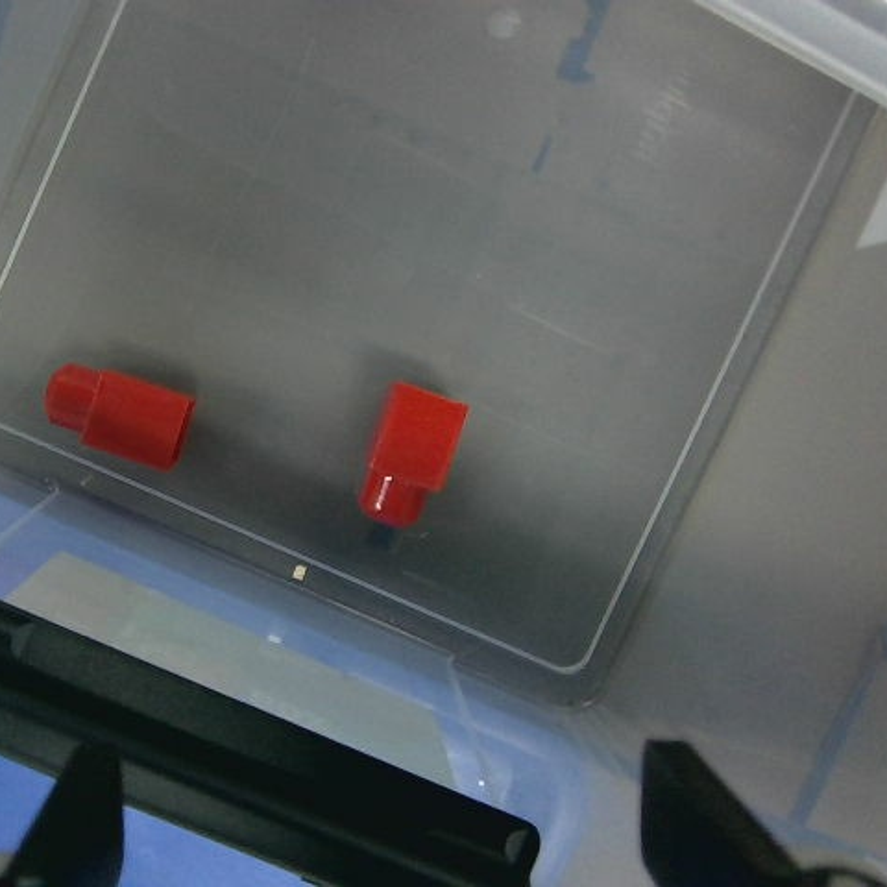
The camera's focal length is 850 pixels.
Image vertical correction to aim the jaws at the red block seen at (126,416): up
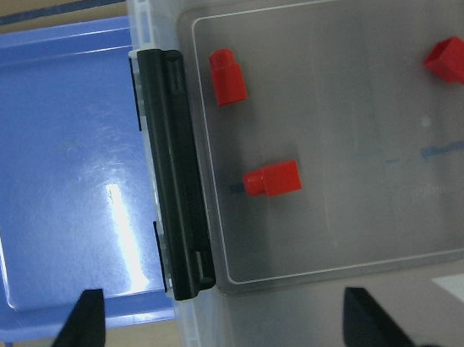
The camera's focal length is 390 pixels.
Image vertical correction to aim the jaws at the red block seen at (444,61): up
